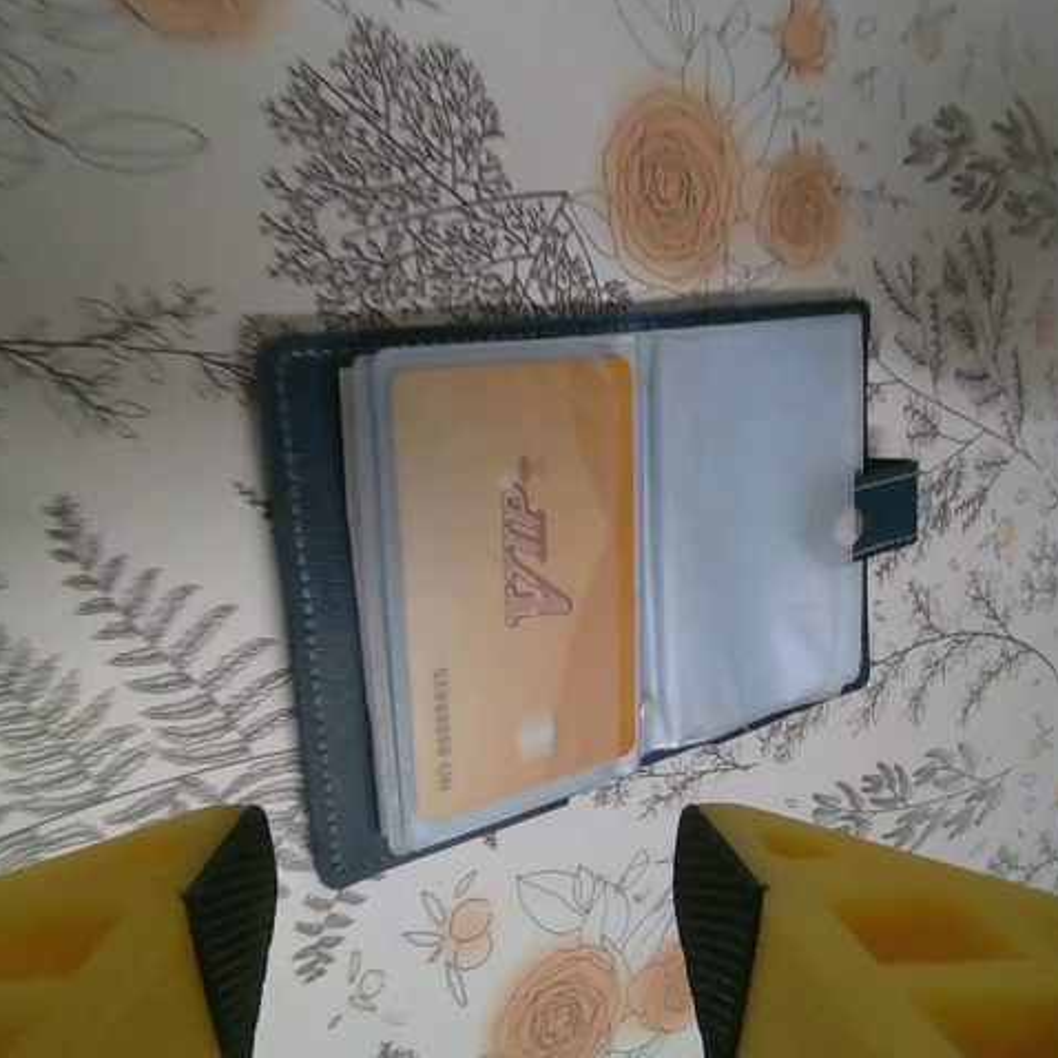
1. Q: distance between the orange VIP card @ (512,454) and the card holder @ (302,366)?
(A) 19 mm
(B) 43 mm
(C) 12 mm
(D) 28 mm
B
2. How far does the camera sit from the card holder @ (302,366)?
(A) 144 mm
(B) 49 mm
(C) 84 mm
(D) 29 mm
A
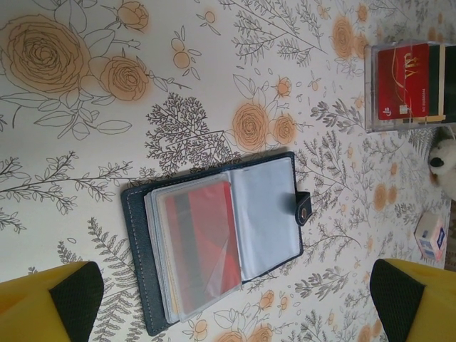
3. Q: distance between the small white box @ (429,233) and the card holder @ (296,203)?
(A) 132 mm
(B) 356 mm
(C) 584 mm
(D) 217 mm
B
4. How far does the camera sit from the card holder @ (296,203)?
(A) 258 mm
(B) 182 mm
A
